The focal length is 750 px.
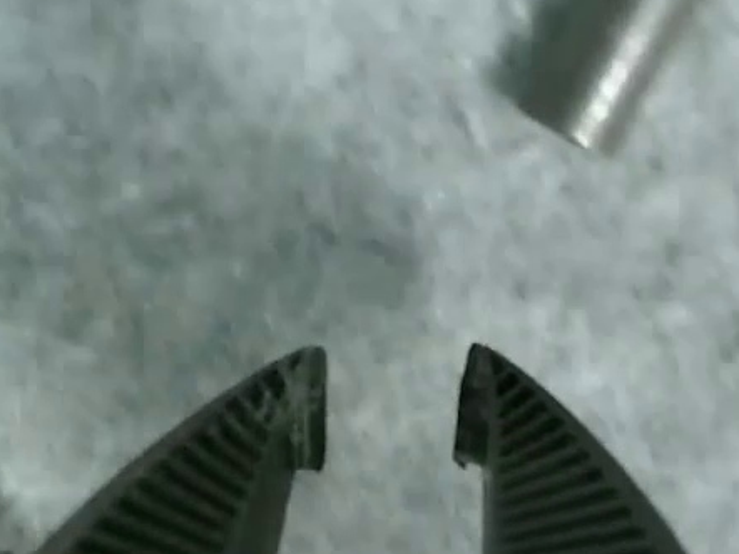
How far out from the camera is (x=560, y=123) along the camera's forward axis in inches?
4.70

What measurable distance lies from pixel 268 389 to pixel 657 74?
0.265 ft

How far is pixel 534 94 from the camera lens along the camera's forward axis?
12.3cm

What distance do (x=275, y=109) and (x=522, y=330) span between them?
0.212ft

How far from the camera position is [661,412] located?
13.8 centimetres

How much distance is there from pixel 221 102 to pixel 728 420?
0.112 m

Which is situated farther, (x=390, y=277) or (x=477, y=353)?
(x=390, y=277)

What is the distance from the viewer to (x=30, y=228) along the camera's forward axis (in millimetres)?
172

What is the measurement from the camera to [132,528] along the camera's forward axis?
3.45 inches

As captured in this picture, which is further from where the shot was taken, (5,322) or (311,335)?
(5,322)

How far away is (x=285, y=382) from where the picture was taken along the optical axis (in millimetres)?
117

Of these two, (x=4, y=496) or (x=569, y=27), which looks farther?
(x=4, y=496)

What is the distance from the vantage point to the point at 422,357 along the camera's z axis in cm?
15.1

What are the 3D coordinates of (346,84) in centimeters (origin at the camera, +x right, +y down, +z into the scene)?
(-0.4, -3.7, 14.2)

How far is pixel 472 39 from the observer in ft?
0.438

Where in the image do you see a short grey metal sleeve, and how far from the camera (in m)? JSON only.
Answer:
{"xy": [607, 29], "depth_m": 0.114}

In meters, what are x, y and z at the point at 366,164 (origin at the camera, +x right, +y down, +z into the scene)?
(0.000, -0.022, 0.145)

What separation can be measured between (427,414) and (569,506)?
0.202 feet
